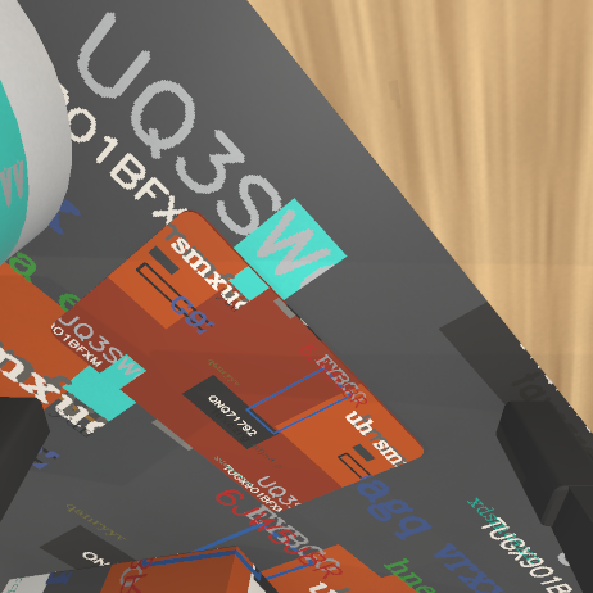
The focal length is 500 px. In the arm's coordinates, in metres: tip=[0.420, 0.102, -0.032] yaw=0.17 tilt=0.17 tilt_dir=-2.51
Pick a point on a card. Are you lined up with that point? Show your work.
Card: pixel (232, 369)
Spot straight below the gripper: (282, 386)
Offset right in the image ≈ -0.012 m
Offset up in the image ≈ 0.004 m
Image right, in the arm's axes = (cos(yaw), sin(yaw)) = (cos(0.17), sin(0.17)) = (0.986, 0.169)
Image up, in the arm's axes = (-sin(yaw), cos(yaw)) = (-0.169, 0.986)
Move = offset right * image right + offset up * image up = -0.012 * (0.986, 0.169) + 0.004 * (-0.169, 0.986) = (-0.013, 0.002) m
New position = tip + move = (0.420, 0.102) + (-0.013, 0.002) = (0.407, 0.104) m
Distance to move = sqrt((-0.013)^2 + 0.002^2) = 0.013 m
Lined up (within 0.02 m)? 0.013 < 0.02, so yes
